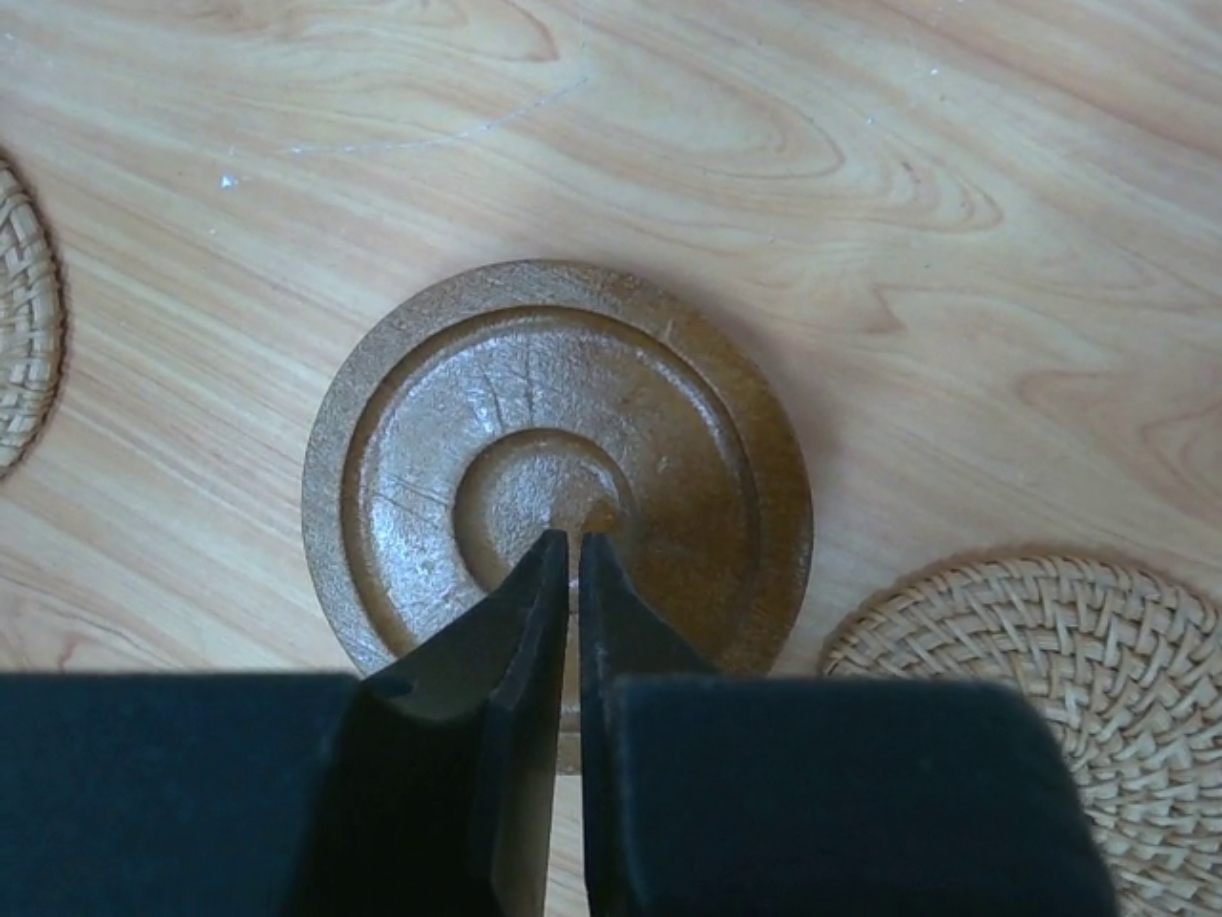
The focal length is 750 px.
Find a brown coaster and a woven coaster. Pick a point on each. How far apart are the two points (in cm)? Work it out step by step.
Brown coaster: at (531, 396), depth ~ 15.3 cm
Woven coaster: at (1110, 644), depth ~ 14.6 cm
Offset across the image ~ 12.6 cm
Depth offset = 15.3 - 14.6 = 0.7 cm
Straight-line distance = sqrt(offset across the image**2 + depth offset**2) = sqrt(12.6**2 + 0.7**2) = 12.6 cm
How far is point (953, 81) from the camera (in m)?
0.14
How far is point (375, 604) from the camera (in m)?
0.17
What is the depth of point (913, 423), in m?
0.15
